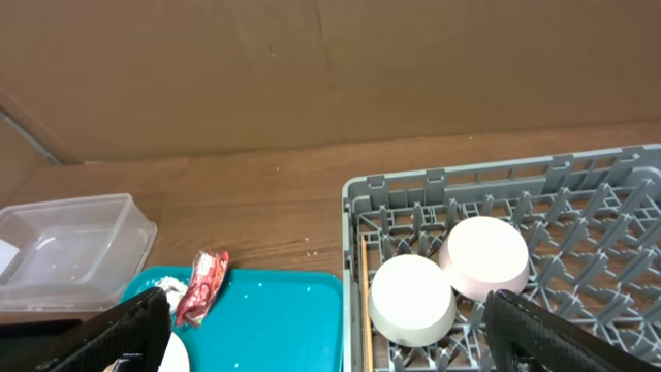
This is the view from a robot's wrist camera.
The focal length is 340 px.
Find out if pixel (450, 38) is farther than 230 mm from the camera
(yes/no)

yes

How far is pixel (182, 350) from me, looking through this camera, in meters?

0.512 m

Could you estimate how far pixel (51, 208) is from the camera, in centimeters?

68.3 cm

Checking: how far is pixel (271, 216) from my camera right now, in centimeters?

67.7 cm

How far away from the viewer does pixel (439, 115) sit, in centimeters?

68.9 cm

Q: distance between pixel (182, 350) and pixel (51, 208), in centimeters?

43.8 cm

